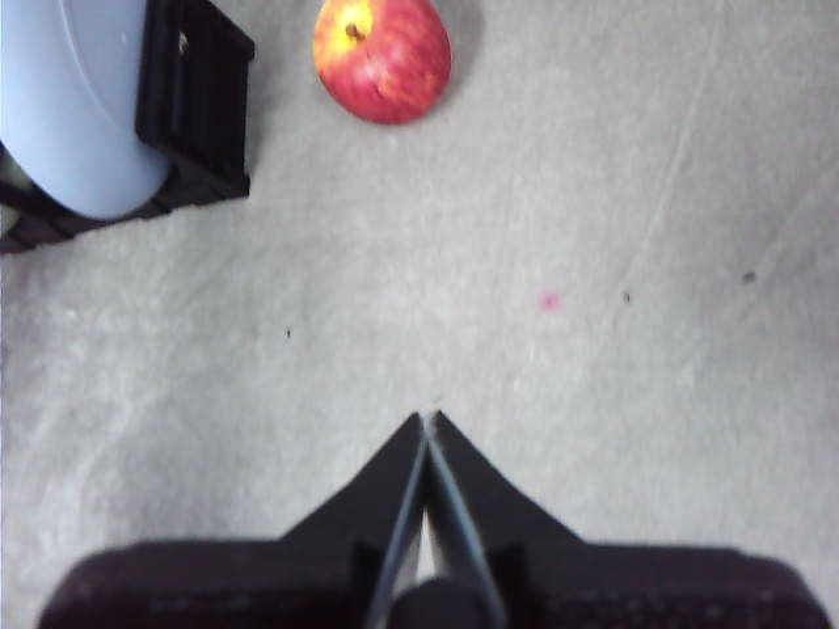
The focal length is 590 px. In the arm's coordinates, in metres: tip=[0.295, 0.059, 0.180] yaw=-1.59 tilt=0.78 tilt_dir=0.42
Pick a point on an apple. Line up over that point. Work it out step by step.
Apple: pixel (383, 51)
Spot straight below the gripper: (563, 472)
Error right in the picture ≈ -0.065 m
Error up in the picture ≈ 0.204 m
Picture right, in the arm's axes = (cos(yaw), sin(yaw)) = (cos(-1.59), sin(-1.59)) = (-0.019, -1.000)
Picture up, in the arm's axes = (-sin(yaw), cos(yaw)) = (1.000, -0.019)
Move = error right · picture right + error up · picture up = -0.065 · (-0.019, -1.000) + 0.204 · (1.000, -0.019) = (0.205, 0.061) m
Goal = tip + move = (0.295, 0.059) + (0.205, 0.061) = (0.500, 0.120) m
Length of the move = √(0.205² + 0.061²) = 0.214 m
Already lined up (within 0.02 m)? 0.214 ≥ 0.02, so no
